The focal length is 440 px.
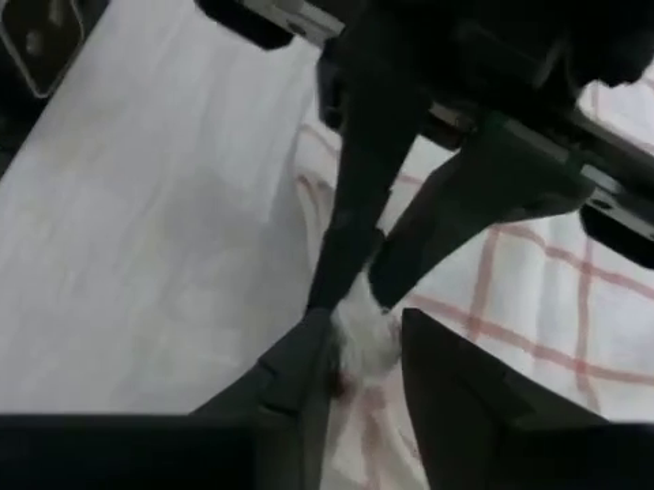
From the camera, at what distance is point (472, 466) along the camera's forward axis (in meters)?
0.066

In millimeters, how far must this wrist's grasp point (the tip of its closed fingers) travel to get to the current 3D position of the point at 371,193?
34

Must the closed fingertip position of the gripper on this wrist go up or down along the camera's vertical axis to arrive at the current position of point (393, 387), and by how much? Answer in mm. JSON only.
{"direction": "down", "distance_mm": 38}

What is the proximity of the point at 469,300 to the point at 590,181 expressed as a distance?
0.111 metres

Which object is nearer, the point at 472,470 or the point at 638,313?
the point at 472,470

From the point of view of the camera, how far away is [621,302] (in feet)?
0.762

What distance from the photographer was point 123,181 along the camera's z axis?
0.185m

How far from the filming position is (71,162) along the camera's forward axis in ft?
0.593

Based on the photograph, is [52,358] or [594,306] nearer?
[52,358]

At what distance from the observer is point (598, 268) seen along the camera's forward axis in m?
0.237

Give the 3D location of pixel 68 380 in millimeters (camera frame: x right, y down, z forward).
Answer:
(-91, 48, 154)

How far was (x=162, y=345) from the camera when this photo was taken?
16.8 cm

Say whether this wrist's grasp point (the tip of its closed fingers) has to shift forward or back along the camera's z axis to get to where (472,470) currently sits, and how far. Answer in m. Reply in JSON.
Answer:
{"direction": "back", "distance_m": 0.043}

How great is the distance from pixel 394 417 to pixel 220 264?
0.094 metres

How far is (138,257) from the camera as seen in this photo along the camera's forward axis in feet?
0.578

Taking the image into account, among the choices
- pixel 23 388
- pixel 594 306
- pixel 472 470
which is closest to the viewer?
pixel 472 470

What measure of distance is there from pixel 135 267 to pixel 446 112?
0.129 m

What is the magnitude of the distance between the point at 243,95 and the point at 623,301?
22.5cm

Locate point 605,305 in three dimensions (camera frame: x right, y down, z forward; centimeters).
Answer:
(14.5, 3.2, 22.8)

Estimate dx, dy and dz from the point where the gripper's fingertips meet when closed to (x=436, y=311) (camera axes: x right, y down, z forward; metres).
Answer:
(0.041, 0.012, 0.099)

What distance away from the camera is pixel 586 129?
4.29 inches

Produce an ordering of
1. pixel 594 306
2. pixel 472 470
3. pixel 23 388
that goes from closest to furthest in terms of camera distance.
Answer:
1. pixel 472 470
2. pixel 23 388
3. pixel 594 306

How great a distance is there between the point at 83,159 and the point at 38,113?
27 mm

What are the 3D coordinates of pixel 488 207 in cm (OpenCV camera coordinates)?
(4.2, -1.0, 11.4)

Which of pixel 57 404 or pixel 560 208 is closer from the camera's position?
pixel 560 208

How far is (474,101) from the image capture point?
0.111m

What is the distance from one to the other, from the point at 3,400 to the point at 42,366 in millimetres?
15
